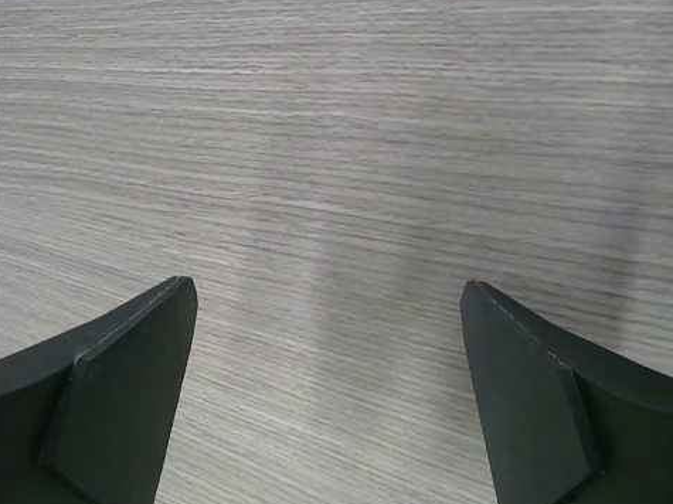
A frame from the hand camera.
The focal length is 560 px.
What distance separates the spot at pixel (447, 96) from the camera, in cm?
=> 19.0 centimeters.
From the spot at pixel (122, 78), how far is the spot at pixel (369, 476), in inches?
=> 8.3 inches.
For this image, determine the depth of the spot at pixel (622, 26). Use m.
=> 0.165 meters.
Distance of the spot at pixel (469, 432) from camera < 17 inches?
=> Yes.
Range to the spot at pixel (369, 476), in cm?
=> 19.5 centimeters.
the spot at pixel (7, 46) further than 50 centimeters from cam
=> No.
